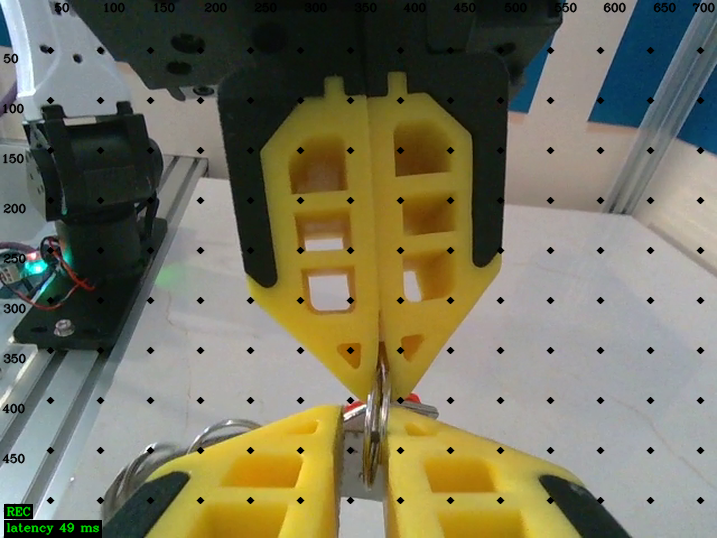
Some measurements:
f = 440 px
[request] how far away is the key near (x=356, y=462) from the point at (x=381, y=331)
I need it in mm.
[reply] 31 mm
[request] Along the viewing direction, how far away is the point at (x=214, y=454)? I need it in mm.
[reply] 70 mm
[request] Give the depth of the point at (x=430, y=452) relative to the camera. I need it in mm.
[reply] 71 mm
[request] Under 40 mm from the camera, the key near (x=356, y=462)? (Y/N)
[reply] N
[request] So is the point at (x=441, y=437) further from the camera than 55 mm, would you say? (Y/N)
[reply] Y
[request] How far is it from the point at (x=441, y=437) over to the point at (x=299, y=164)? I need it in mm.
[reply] 56 mm
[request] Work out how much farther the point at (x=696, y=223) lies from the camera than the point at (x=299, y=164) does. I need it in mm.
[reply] 580 mm
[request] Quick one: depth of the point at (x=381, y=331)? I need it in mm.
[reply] 91 mm
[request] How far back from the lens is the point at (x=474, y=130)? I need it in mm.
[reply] 82 mm
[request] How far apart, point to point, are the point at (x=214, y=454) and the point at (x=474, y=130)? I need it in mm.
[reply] 72 mm
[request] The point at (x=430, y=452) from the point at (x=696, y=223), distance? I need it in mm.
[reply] 785 mm
